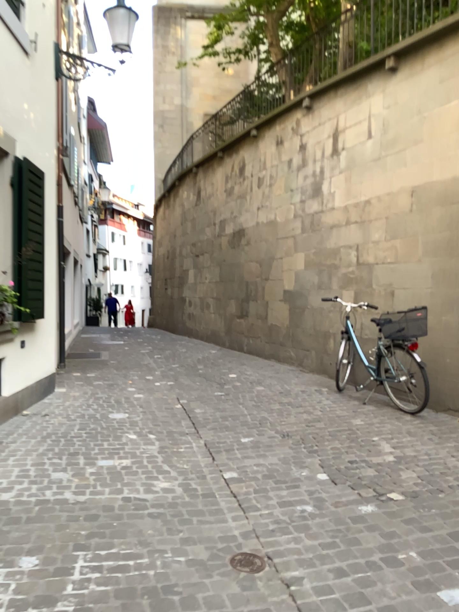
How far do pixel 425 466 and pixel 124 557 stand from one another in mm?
2226

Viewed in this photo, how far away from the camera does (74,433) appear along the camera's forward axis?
4.14 m

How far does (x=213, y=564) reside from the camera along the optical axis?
2.33 m

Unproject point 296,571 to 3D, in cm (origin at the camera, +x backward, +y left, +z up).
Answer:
(-230, -31, -125)

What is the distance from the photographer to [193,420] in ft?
15.6

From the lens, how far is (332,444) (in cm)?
403

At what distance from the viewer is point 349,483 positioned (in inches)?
129

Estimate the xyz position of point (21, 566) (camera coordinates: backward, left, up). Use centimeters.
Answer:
(-221, 91, -118)

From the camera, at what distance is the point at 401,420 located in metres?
4.62

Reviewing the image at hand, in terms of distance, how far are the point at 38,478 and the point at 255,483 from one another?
139cm

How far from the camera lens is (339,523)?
273cm

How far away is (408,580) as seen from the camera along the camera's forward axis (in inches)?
87.0

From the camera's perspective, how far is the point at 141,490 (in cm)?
311

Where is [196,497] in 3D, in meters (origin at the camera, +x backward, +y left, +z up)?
(-3.07, 0.20, -1.21)
